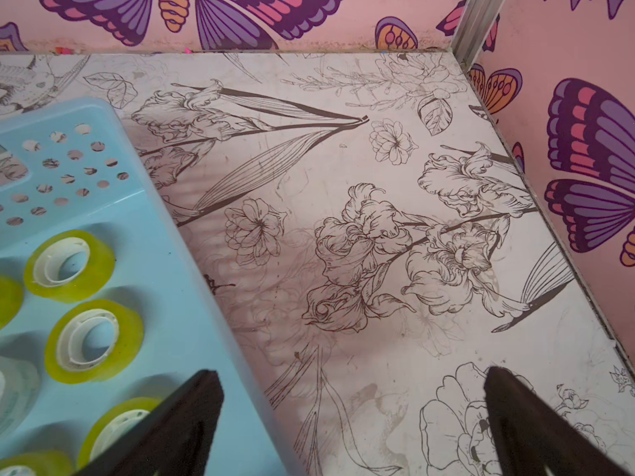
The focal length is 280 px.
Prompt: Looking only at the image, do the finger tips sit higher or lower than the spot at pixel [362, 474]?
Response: The finger tips are higher in the image.

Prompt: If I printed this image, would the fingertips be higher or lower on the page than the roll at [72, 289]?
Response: In the image, the fingertips appear lower than the roll at [72, 289].

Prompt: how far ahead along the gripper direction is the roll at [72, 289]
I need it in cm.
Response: About 9.8 cm, forward only.

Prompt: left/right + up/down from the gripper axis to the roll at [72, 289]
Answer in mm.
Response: Shift 202 mm left and 41 mm down.

